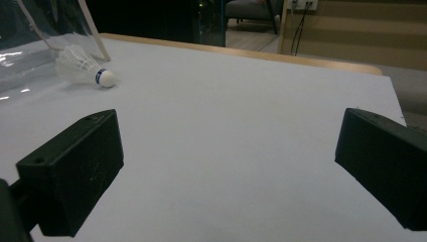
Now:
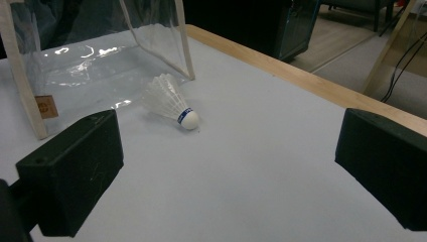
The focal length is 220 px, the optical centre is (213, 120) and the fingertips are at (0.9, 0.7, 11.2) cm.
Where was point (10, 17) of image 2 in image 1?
out of view
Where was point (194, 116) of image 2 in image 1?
[110, 74]
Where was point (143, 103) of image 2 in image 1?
[61, 80]
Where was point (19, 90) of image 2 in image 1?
out of view
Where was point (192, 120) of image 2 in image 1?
[109, 77]
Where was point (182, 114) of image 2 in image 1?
[98, 73]
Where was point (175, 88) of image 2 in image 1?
[88, 55]
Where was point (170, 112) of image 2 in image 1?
[88, 76]
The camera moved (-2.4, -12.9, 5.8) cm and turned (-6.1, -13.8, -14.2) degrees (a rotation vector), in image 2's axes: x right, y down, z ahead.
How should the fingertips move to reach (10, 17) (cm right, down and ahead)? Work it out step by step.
In image 1: out of view, so can't triangulate
Depth ≈ 21.7 cm
Right of the camera = (x − centre x) × depth ÷ focal length = (10 − 213) × 21.7 ÷ 220 = -20.0 cm
Down from the camera = (y − centre y) × depth ÷ focal length = (17 − 120) × 21.7 ÷ 220 = -10.2 cm
From the fingertips = (right, down, depth) − fingertips = (-20.0, -10.2, 21.7) − (0.9, 0.7, 11.2) = (-20.9, -10.9, 10.5) cm
Would closing now pinch that exact spot? no
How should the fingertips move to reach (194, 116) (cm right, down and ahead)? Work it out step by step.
In image 1: (110, 74)
Lens distortion: small
Without the rotation = (110, 74) rotated by (6.1, 13.8, 14.2) degrees = (183, 36)
Parallax in y = 36 − 116 = -80 px
Pixels from centre = 36 − 120 = -84 px
Depth = (focal length × move down − pixels from centre × move ahead) ÷ parallax = (220 × (-12.9) − (-84) × 5.8) ÷ (-80) = (-2838 − (-487.2)) ÷ (-80) = -2350.8 ÷ (-80) = 29.4 cm
Right of the camera ≈ -2.4 cm
Down from the camera ≈ -0.6 cm
From the fingertips = (right, down, depth) − fingertips = (-2.4, -0.6, 29.4) − (0.9, 0.7, 11.2) = (-3.3, -1.3, 18.2) cm
Would closing now pinch that exact spot? no
